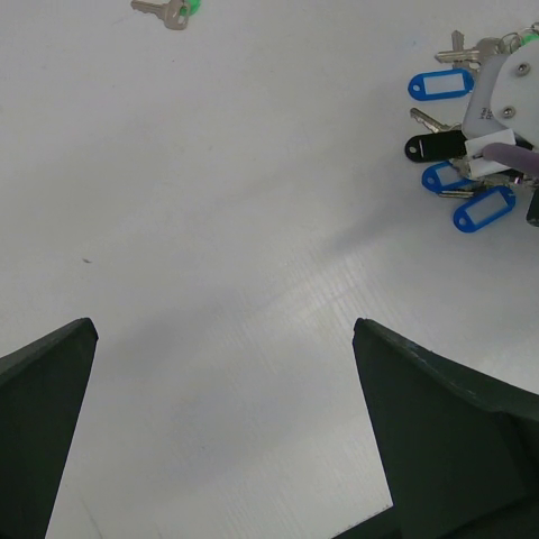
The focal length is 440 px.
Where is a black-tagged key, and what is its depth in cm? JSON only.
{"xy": [438, 146], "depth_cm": 33.7}
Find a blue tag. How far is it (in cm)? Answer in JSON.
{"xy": [453, 83], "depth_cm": 34.4}
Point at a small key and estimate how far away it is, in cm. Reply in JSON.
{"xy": [175, 19], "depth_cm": 36.8}
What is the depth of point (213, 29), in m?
0.366
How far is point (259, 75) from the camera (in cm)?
35.9
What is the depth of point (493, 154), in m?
0.204
